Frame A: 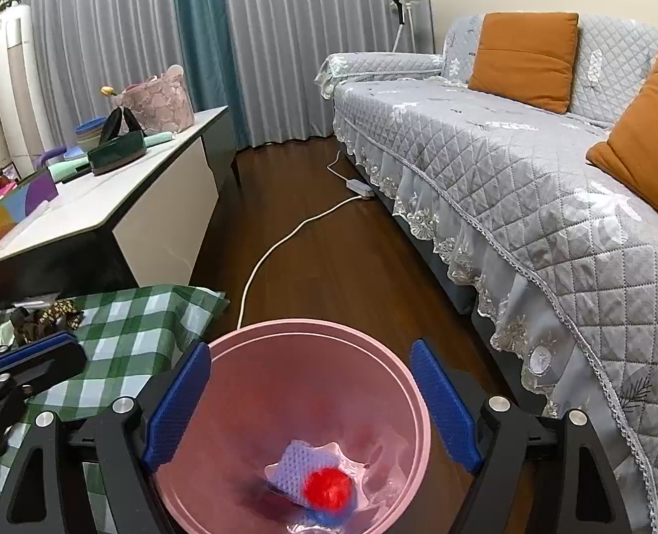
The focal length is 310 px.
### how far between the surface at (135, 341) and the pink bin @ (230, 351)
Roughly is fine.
0.10 m

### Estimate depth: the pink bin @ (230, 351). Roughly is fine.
0.31 m

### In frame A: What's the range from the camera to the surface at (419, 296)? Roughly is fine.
0.72 m

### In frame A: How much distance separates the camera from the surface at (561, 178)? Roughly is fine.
0.27 m

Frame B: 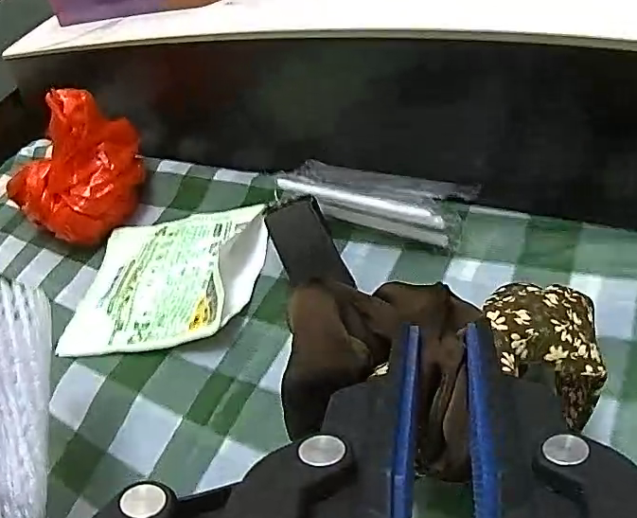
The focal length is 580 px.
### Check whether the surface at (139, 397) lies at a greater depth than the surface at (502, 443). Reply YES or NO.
YES

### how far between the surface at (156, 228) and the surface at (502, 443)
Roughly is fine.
0.31 m

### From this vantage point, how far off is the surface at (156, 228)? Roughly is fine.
0.36 m

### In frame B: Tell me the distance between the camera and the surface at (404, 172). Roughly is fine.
0.29 m

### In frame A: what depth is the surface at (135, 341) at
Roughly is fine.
0.26 m

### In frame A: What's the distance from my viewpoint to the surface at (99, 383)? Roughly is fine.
0.22 m

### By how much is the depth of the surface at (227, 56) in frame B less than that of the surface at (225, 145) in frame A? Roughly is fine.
0.81 m

